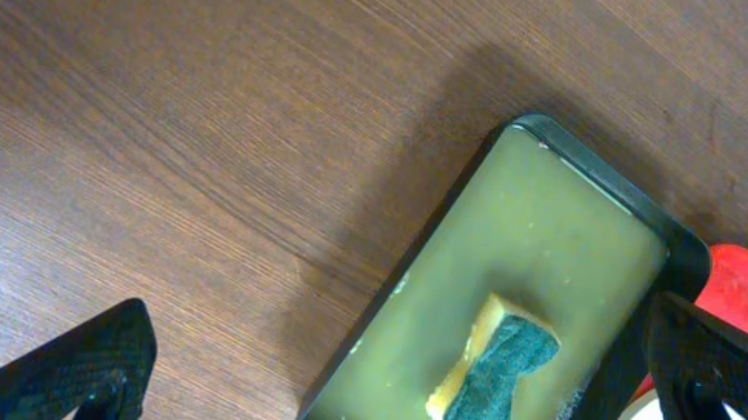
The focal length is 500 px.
[request] How deep is the sponge relative to the fingertips, in the gripper's pointing direction?
A) 6.7 inches
B) 4.0 inches
[reply] A
[request] If you want to line up with the sponge, is it a left or a right move?
A) right
B) left
[reply] A
